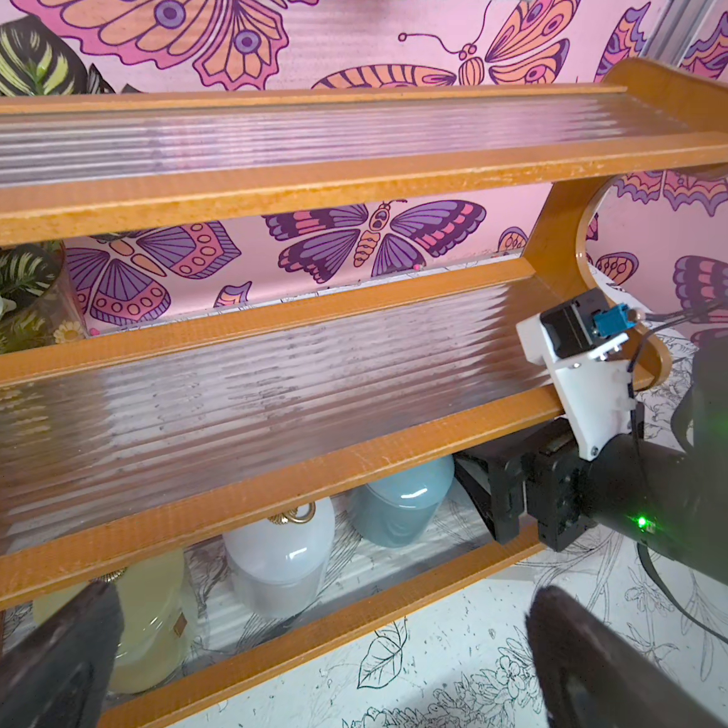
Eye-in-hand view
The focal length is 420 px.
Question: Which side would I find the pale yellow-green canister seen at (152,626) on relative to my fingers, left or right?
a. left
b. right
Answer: a.

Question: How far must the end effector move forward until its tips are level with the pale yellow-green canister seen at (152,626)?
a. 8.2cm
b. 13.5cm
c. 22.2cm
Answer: a.

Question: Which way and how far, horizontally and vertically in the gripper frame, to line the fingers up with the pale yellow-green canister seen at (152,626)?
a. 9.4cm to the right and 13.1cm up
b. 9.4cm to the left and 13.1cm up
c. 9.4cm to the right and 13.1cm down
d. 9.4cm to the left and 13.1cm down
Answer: d.

